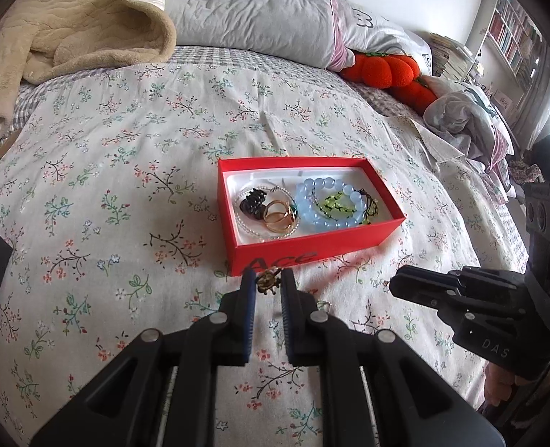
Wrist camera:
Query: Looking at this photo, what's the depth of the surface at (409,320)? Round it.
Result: 20 centimetres
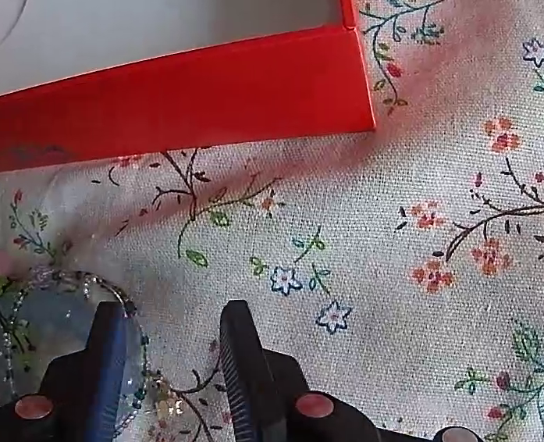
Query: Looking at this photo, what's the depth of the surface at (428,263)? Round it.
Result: 13 centimetres
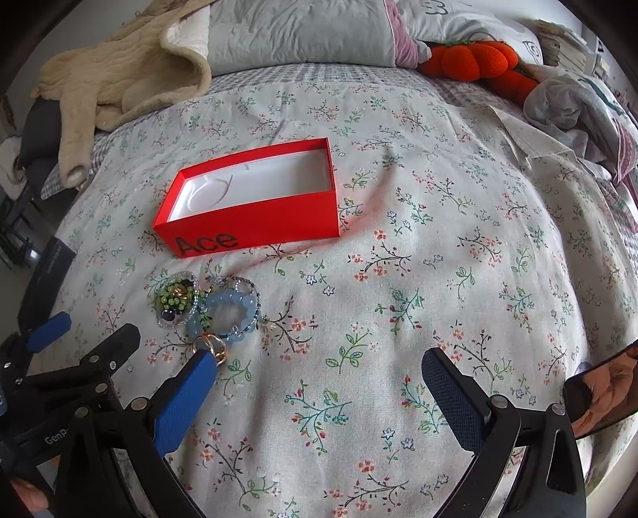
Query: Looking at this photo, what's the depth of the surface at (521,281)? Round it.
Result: 20 centimetres
